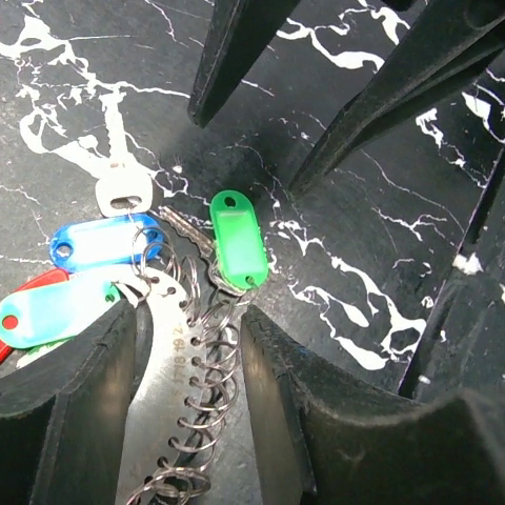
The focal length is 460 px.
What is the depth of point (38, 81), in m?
0.214
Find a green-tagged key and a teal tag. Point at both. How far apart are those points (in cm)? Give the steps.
Green-tagged key: at (243, 267), depth: about 20.6 cm
Teal tag: at (48, 312), depth: about 17.7 cm
Difference across the image: about 8.1 cm
Depth difference = 20.6 - 17.7 = 2.9 cm
Total distance = sqrt(difference across the image^2 + depth difference^2) = sqrt(8.1^2 + 2.9^2) = 8.6 cm
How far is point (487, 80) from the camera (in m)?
0.284
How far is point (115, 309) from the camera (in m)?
0.132
